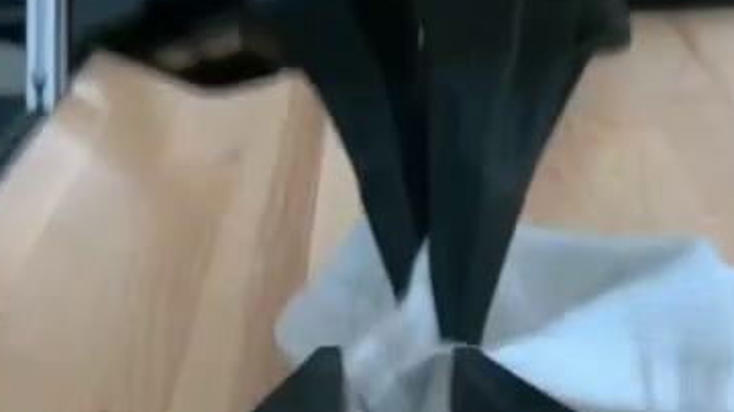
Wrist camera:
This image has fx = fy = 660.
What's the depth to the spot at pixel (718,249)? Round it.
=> About 30 centimeters from the camera.
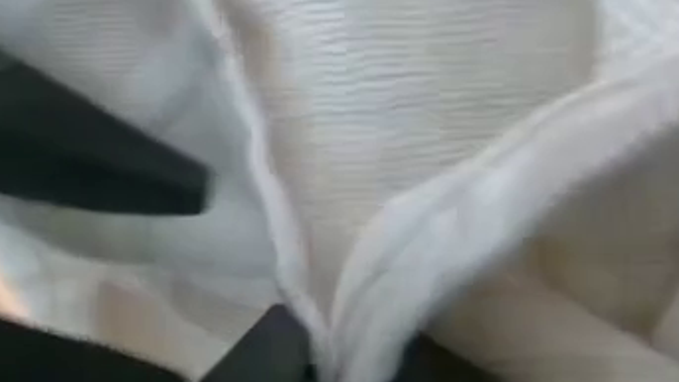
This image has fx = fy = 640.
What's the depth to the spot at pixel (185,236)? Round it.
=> About 12 centimeters from the camera.
